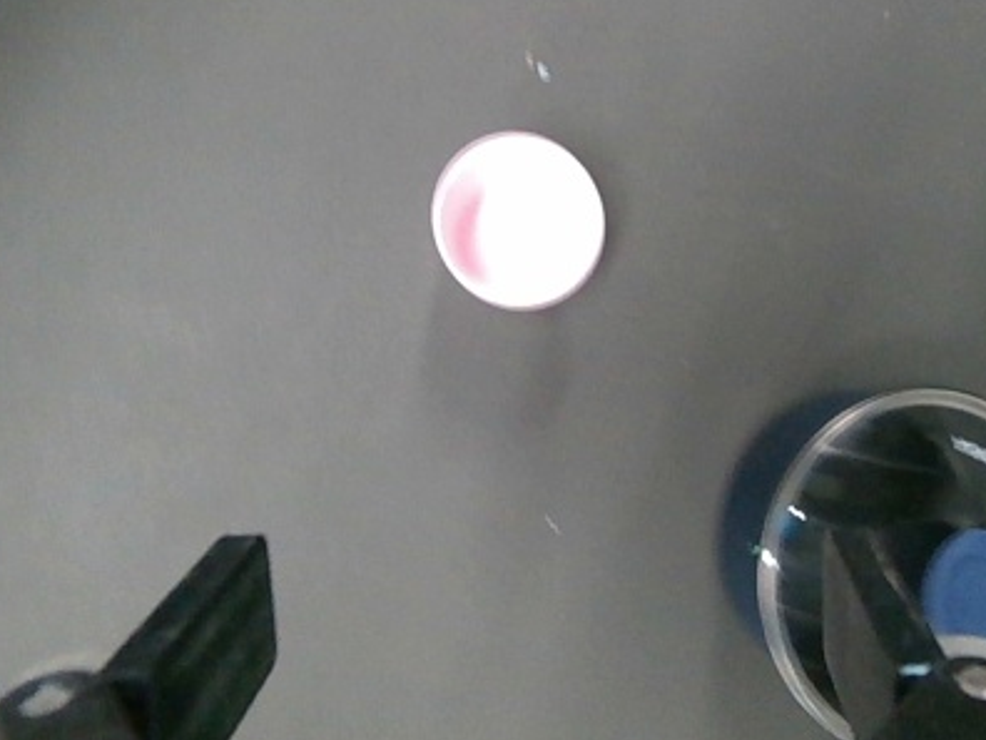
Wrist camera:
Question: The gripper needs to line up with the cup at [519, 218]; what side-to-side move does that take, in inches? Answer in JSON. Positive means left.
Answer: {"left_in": 1.3}

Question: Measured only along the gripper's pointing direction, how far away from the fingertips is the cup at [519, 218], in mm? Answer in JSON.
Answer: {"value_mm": 283}

